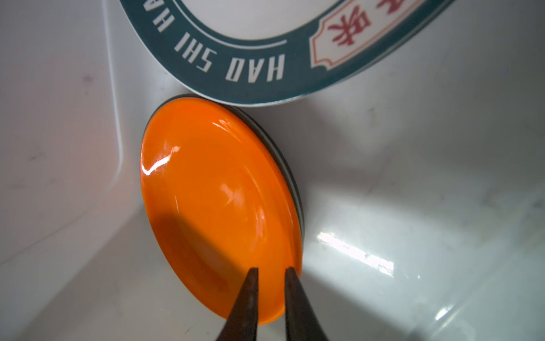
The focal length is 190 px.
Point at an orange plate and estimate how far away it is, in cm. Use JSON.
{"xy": [217, 188], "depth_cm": 13.5}
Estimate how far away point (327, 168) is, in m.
0.112
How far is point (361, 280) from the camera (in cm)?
12.2
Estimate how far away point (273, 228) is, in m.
0.116
